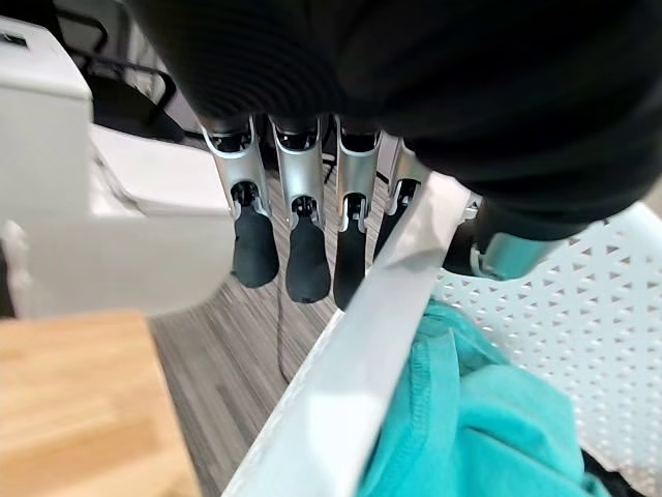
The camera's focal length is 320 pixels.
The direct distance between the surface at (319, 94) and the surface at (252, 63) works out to 15 millimeters.
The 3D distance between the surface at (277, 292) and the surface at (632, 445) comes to 981 millimeters.
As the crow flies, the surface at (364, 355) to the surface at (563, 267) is 169 millimeters.
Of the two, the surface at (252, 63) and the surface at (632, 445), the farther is the surface at (632, 445).
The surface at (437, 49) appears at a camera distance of 49 millimeters.
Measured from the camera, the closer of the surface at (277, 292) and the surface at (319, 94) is the surface at (319, 94).
